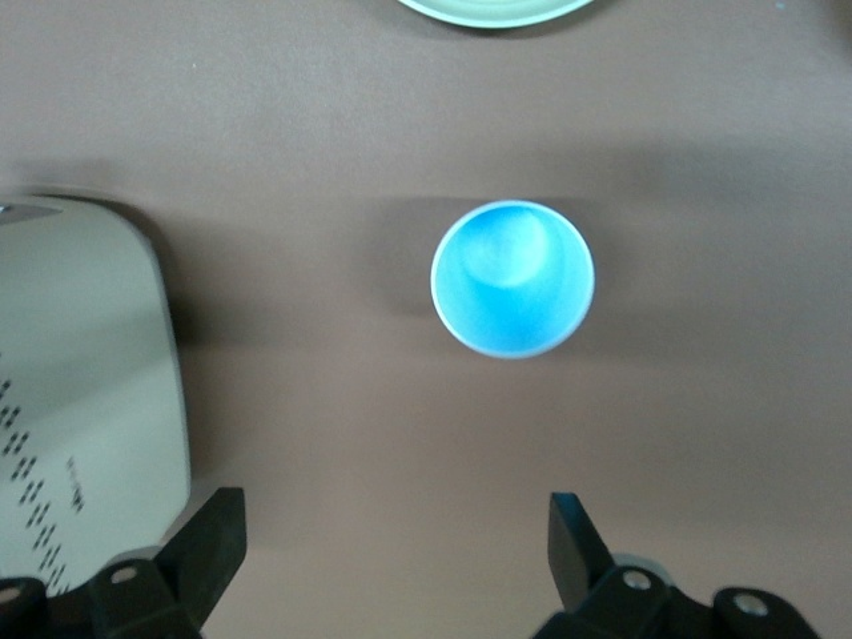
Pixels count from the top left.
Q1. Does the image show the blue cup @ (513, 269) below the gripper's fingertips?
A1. No.

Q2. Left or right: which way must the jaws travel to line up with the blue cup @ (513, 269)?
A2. Right.

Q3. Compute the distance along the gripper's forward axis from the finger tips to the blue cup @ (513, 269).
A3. 16.8 cm.

